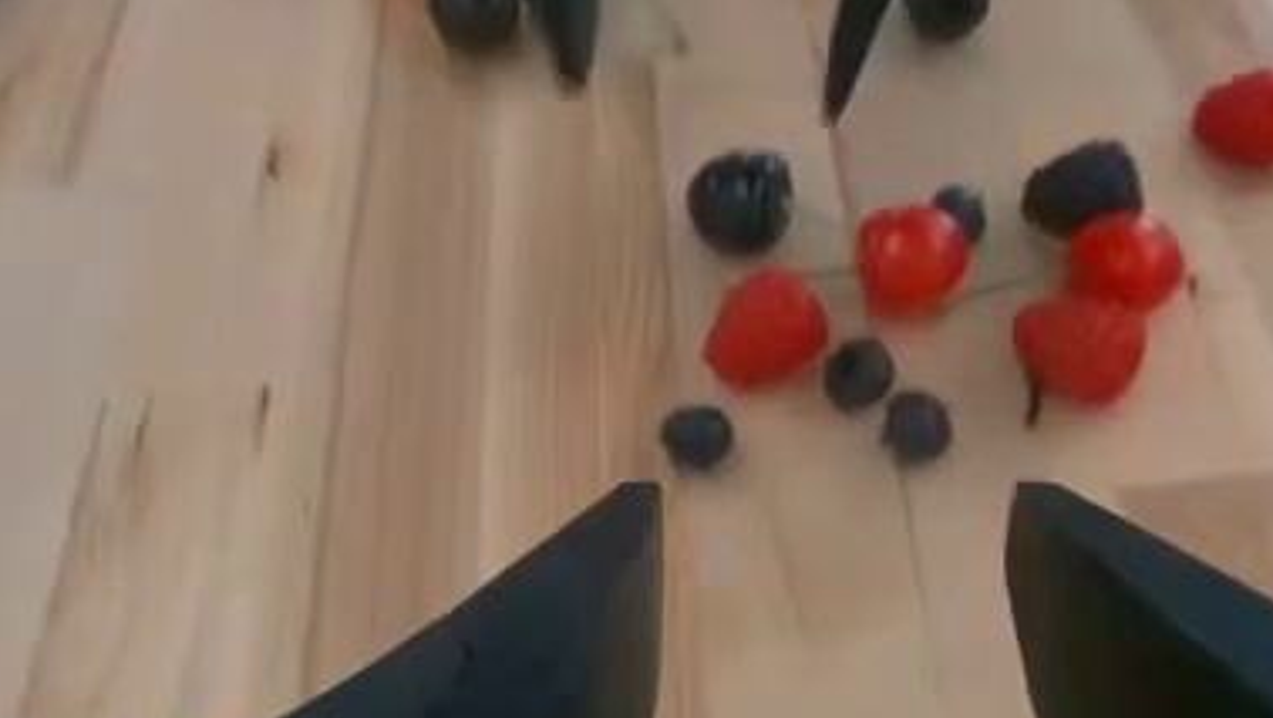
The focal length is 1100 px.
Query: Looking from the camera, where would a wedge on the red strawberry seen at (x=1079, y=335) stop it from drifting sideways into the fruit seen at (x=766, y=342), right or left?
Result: left
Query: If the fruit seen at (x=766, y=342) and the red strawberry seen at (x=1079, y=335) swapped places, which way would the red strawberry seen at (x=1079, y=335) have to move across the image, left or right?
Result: left
